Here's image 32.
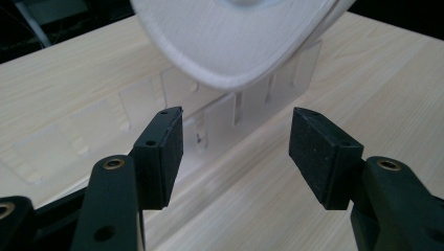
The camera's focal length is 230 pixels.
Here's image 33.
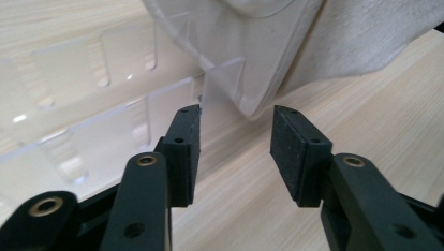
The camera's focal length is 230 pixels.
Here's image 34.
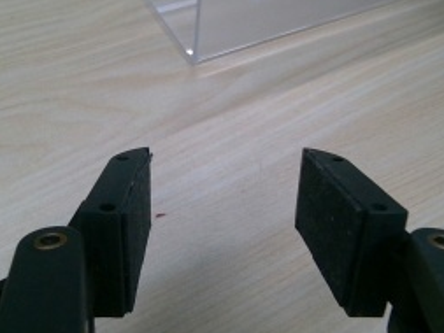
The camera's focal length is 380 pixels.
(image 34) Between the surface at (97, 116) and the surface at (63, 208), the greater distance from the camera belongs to the surface at (97, 116).
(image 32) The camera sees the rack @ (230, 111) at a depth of 185mm.
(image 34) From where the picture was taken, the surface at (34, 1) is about 196mm away.
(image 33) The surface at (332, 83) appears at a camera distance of 251mm.
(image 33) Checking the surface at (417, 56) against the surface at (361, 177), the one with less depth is the surface at (361, 177).
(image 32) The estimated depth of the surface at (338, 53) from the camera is 318mm.
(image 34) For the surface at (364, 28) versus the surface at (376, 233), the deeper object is the surface at (364, 28).
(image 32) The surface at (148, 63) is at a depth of 326mm.
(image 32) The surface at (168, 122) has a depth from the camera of 93mm.
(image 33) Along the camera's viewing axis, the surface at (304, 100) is 231mm out.
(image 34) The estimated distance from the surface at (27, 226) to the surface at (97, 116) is 55mm.
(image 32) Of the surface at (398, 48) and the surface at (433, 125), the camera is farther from the surface at (398, 48).
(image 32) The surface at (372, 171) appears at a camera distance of 68mm.
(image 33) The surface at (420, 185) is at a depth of 185mm.
